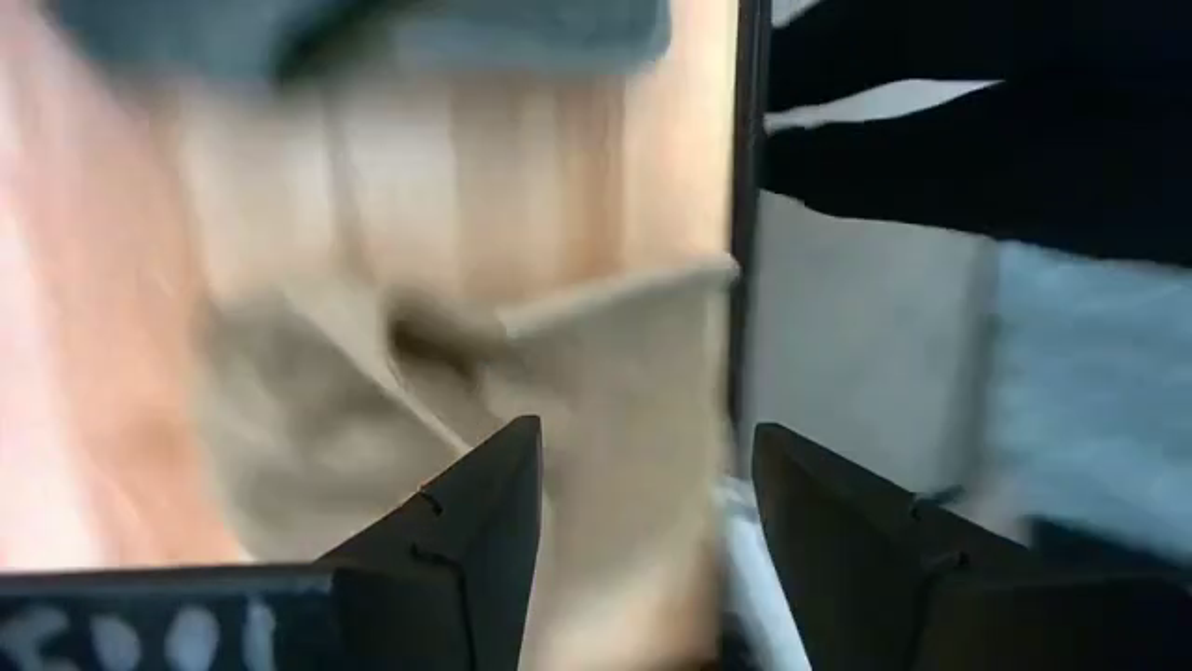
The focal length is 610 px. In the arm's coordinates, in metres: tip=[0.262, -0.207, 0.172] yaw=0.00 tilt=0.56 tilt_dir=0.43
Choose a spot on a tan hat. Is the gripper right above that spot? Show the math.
Tan hat: pixel (319, 409)
Going straight down, the gripper lands at: (433, 347)
Offset right in the picture ≈ -0.045 m
Offset up in the picture ≈ -0.019 m
Picture right, in the arm's axes = (cos(yaw), sin(yaw)) = (cos(0.00), sin(0.00)) = (1.000, 0.000)
Picture up, in the arm's axes = (-sin(yaw), cos(yaw)) = (0.000, 1.000)
Move = offset right · picture right + offset up · picture up = -0.045 · (1.000, 0.000) + (-0.019) · (0.000, 1.000) = (-0.045, -0.019) m
Goal = tip + move = (0.262, -0.207) + (-0.045, -0.019) = (0.217, -0.226) m
Distance to move = √((-0.045)² + (-0.019)²) = 0.049 m
Lined up (within 0.02 m)? 0.049 ≥ 0.02, so no
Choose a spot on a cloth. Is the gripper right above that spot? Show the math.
Cloth: pixel (596, 319)
Going straight down, the gripper lands at: (433, 347)
Offset right in the picture ≈ 0.076 m
Offset up in the picture ≈ 0.008 m
Picture right, in the arm's axes = (cos(yaw), sin(yaw)) = (cos(0.00), sin(0.00)) = (1.000, 0.000)
Picture up, in the arm's axes = (-sin(yaw), cos(yaw)) = (0.000, 1.000)
Move = offset right · picture right + offset up · picture up = 0.076 · (1.000, 0.000) + 0.008 · (0.000, 1.000) = (0.076, 0.008) m
Goal = tip + move = (0.262, -0.207) + (0.076, 0.008) = (0.338, -0.199) m
Distance to move = √(0.076² + 0.008²) = 0.076 m
Lined up (within 0.02 m)? 0.076 ≥ 0.02, so no
